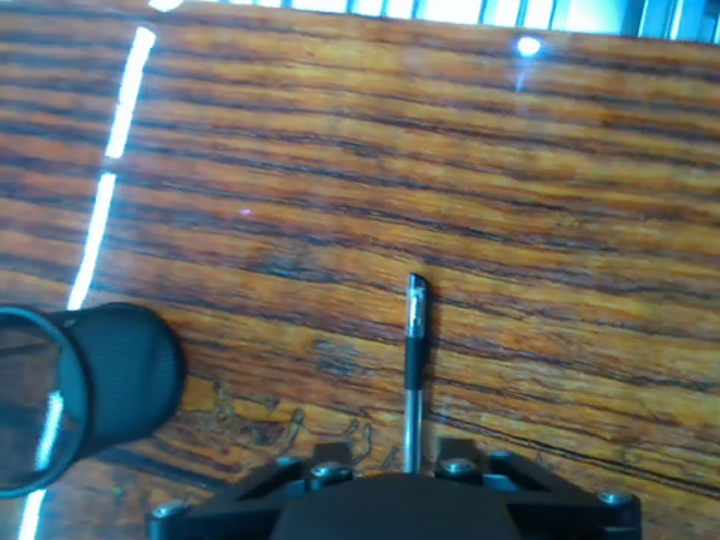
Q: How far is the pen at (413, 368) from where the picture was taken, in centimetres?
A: approximately 37.6 cm
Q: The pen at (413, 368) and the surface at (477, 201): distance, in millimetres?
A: approximately 101 mm
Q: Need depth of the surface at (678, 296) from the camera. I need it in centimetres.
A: approximately 35.3 cm
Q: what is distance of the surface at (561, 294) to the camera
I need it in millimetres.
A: approximately 367 mm
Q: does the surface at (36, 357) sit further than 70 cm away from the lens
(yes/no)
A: no
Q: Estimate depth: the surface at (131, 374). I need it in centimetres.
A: approximately 37.7 cm
